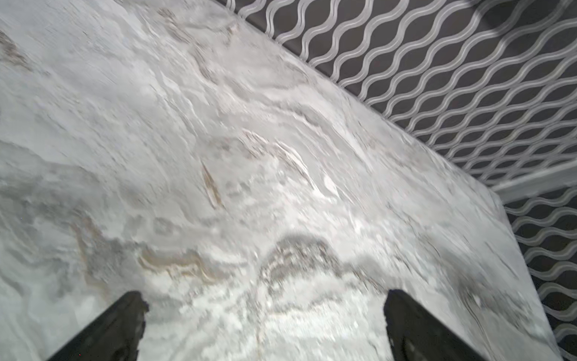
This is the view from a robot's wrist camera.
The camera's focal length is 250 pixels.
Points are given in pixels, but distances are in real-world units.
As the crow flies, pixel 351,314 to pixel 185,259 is 21.0 cm.
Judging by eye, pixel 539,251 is 73.6 cm from the camera.
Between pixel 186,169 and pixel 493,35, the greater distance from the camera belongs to pixel 493,35.
